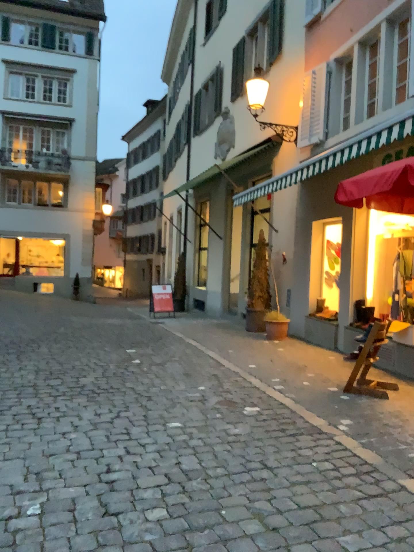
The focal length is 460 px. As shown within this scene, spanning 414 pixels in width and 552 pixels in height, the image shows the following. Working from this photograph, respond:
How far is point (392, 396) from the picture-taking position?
4.59 meters

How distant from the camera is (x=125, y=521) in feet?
7.60

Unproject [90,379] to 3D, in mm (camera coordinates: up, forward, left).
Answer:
(-1177, 4930, 1242)

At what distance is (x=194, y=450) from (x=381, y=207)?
218cm

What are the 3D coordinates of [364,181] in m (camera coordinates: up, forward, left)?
(0.59, 3.07, -1.06)

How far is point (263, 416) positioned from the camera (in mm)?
4035

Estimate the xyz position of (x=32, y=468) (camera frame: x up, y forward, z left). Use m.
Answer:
(-1.23, 2.85, 1.08)

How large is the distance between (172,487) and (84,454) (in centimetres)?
73

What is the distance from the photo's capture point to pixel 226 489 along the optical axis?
2.68 meters

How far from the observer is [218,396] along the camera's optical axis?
4.54 m

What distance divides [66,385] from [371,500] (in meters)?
3.09

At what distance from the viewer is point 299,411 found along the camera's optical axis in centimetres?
418

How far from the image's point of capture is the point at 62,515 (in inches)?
92.4

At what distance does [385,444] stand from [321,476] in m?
0.86

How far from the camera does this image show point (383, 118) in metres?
4.10

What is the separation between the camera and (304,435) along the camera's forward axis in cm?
360
